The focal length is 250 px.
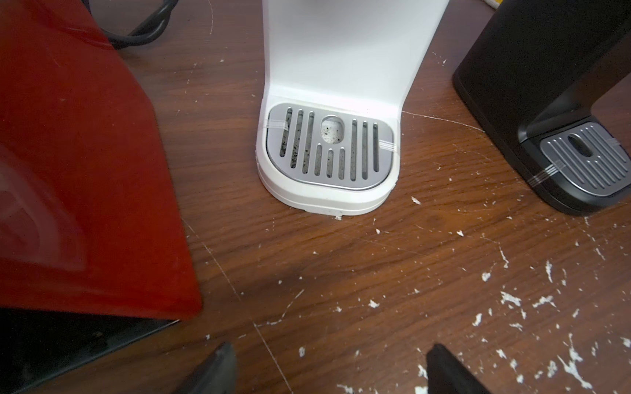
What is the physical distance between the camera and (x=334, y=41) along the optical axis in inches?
6.98

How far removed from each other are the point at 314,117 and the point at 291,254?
0.340 feet

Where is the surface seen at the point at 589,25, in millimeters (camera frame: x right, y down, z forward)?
(208, -122, 178)

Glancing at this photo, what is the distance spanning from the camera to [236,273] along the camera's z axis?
169 millimetres

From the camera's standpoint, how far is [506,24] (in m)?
0.234

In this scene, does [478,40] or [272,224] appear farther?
[478,40]

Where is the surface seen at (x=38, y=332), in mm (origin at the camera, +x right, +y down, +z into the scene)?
(-150, 69, 142)

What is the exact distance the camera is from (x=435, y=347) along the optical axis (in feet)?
0.274

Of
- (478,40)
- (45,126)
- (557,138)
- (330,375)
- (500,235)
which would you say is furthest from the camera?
(478,40)

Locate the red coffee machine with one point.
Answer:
(71, 159)

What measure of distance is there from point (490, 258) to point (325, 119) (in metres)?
0.175

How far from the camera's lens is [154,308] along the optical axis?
113 mm

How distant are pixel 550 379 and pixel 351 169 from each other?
7.82 inches

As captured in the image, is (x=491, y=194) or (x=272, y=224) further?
(x=491, y=194)

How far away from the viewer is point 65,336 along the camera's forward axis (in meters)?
0.142

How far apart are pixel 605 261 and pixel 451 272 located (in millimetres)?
162

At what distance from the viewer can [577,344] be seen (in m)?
0.176

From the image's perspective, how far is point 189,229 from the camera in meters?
0.178
